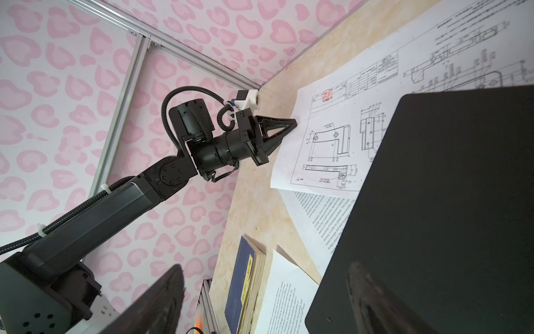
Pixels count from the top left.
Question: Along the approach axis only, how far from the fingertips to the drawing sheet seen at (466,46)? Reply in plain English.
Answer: Ignoring sideways offset, the drawing sheet seen at (466,46) is ahead of the fingertips along the approach axis by 14.3 cm.

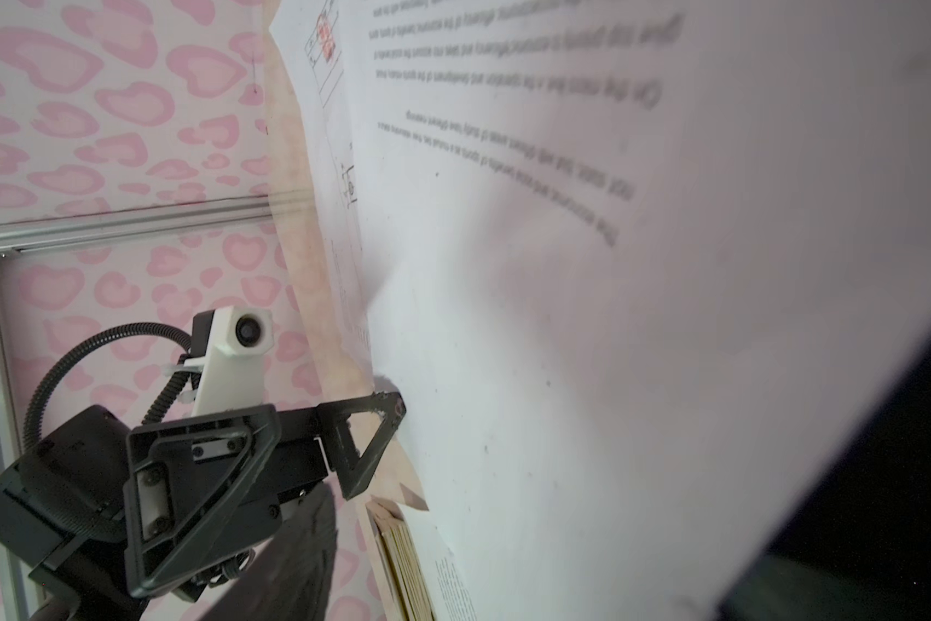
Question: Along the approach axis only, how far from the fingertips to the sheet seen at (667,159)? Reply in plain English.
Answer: Ignoring sideways offset, the sheet seen at (667,159) is ahead of the fingertips along the approach axis by 0.6 cm.

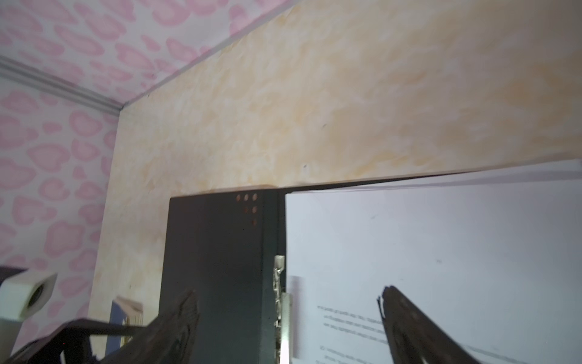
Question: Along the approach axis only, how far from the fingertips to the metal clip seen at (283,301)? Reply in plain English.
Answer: Ignoring sideways offset, the metal clip seen at (283,301) is ahead of the fingertips along the approach axis by 8.0 cm.

